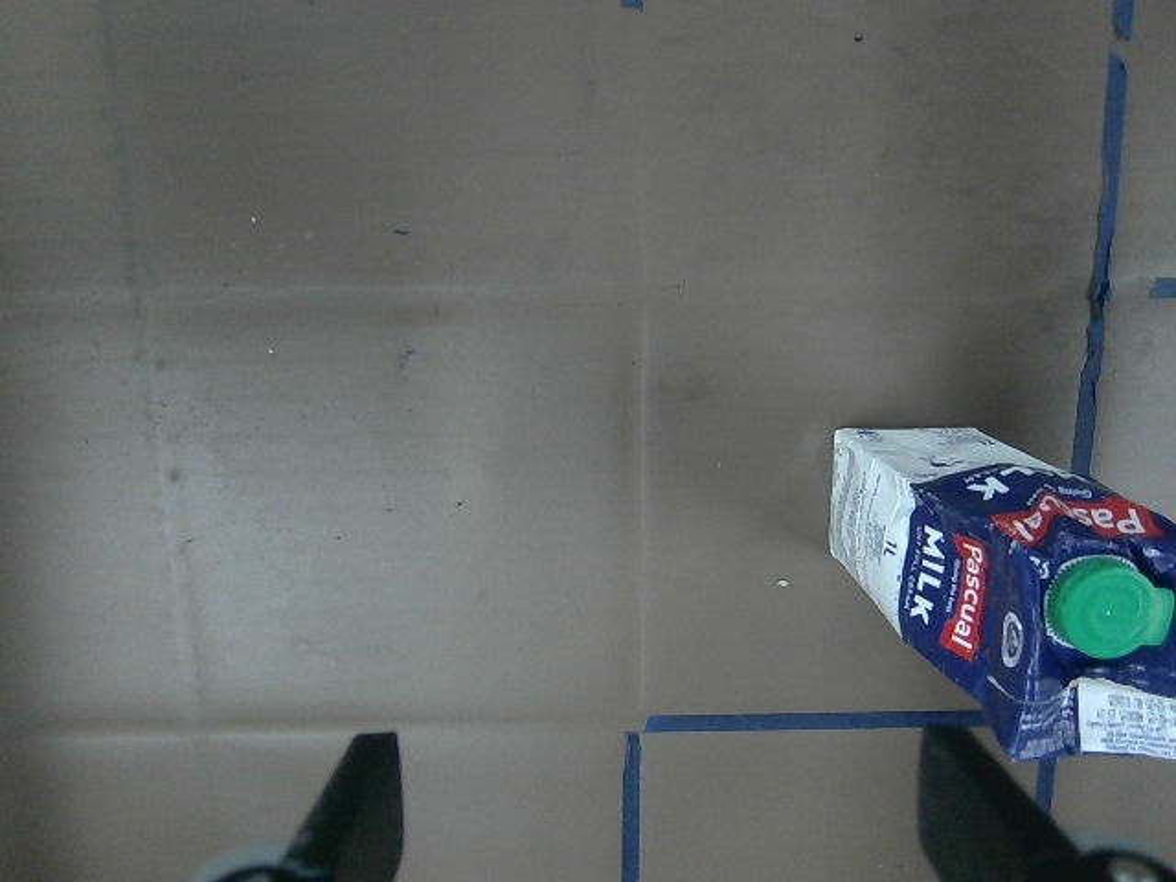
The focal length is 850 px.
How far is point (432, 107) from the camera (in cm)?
41.1
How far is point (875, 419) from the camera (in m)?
0.44
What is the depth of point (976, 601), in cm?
30.1
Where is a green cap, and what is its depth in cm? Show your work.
Position in the image: (1105, 607)
Opposite edges: (1084, 651), (1135, 570)
Size in the image = √((1135 − 1084)² + (651 − 570)²) = 96 px
Physical size ≈ 2.9 cm
Depth = focal length × physical size ÷ size in the image = 850 × 2.9 ÷ 96 = 25.7 cm
